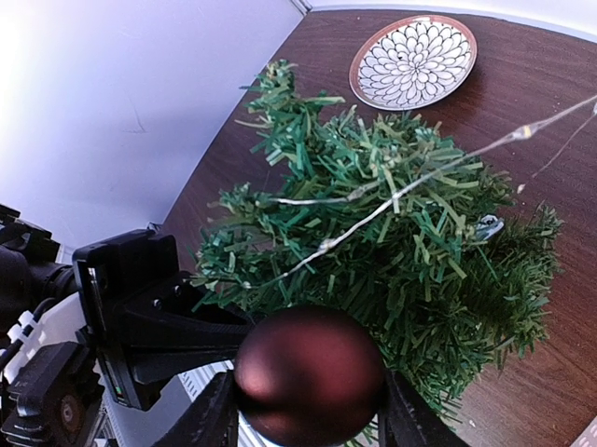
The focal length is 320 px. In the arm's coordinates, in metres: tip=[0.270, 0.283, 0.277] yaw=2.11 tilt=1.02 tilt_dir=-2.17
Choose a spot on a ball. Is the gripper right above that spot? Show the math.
Ball: at (310, 368)
Where the gripper would land: (308, 390)
Offset right in the image ≈ 0.010 m
Offset up in the image ≈ 0.007 m
Image right, in the arm's axes = (cos(yaw), sin(yaw)) = (cos(2.11), sin(2.11)) = (-0.513, 0.858)
Image up, in the arm's axes = (-sin(yaw), cos(yaw)) = (-0.858, -0.513)
Move = offset right × image right + offset up × image up = 0.010 × (-0.513, 0.858) + 0.007 × (-0.858, -0.513) = (-0.011, 0.005) m
Target = tip + move = (0.270, 0.283) + (-0.011, 0.005) = (0.259, 0.288) m
Distance to move = √((-0.011)² + 0.005²) = 0.012 m
Lined up (within 0.02 m)? 0.012 < 0.02, so yes
